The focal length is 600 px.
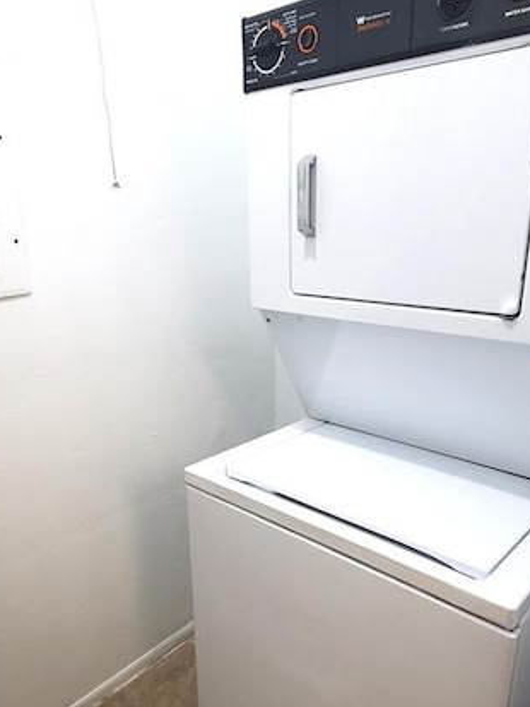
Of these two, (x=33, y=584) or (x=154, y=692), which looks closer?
(x=33, y=584)

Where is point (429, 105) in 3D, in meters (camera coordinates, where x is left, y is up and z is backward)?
(-0.25, 0.38, -0.98)

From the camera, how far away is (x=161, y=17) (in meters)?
1.61

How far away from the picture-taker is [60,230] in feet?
4.76

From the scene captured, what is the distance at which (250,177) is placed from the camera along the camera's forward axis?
3.94 feet

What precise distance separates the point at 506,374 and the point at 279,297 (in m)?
0.45

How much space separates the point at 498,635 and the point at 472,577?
0.26 ft

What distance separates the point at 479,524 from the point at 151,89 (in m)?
1.33

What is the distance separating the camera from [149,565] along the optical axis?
1.82 meters

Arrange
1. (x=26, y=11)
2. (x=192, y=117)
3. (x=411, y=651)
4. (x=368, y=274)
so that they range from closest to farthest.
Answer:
1. (x=411, y=651)
2. (x=368, y=274)
3. (x=26, y=11)
4. (x=192, y=117)

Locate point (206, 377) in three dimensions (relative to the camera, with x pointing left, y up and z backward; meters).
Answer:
(0.19, -0.09, -1.88)

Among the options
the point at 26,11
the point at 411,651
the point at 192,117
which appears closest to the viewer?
the point at 411,651

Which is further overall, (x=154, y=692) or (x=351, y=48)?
(x=154, y=692)

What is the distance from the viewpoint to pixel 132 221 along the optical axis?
1605 mm

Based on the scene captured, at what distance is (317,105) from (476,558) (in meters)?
0.80

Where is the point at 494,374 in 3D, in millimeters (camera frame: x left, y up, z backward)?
(-393, -42, -1060)

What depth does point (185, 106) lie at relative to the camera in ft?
5.60

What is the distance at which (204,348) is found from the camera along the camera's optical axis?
73.4 inches

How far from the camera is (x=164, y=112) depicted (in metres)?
1.65

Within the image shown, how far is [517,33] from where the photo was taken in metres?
0.89

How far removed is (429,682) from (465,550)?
21 cm

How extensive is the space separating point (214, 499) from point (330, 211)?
1.89 ft

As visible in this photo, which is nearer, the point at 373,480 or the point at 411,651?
the point at 411,651
